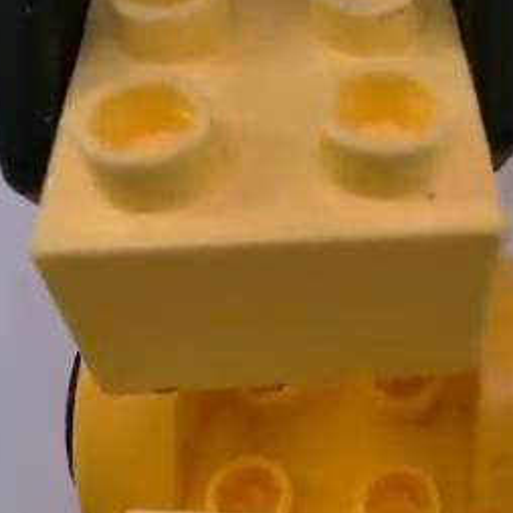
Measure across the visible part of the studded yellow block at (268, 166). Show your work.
True size ≈ 3.2 cm
Opposite edges: (47, 179), (488, 154)
Size in pixels = √((488 − 47)² + (179 − 154)²) = 442 px
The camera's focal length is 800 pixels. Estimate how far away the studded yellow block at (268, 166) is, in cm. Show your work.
Distance = focal length × true size / size in pixels = 800 × 3.2 / 442 = 5.8 cm
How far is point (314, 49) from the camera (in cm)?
6.6
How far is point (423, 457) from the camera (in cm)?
8.8
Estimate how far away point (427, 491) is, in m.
0.084
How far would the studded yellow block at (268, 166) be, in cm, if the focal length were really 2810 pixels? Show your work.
Distance = focal length × true size / size in pixels = 2810 × 3.2 / 442 = 20.3 cm
